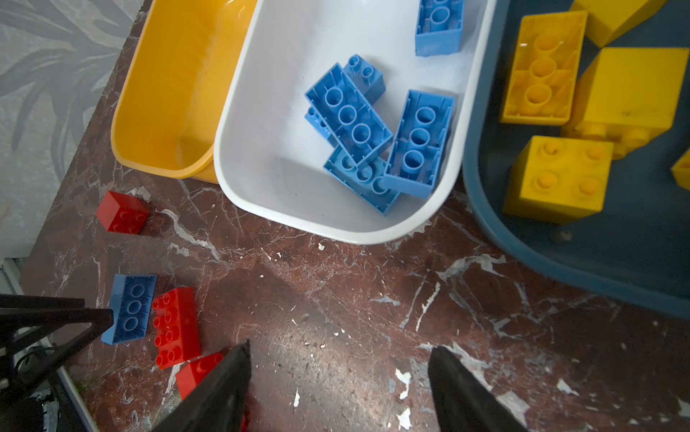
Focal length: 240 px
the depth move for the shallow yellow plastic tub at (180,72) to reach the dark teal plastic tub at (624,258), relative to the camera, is closer
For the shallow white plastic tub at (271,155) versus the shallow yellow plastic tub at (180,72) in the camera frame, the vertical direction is down.
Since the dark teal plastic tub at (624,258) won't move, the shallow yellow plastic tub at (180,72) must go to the right in the image to meet it.
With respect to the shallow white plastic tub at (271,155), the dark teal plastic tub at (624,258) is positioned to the right in the frame.
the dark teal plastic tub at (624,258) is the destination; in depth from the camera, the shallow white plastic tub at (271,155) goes closer
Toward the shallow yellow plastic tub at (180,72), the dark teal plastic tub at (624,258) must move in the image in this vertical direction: up.
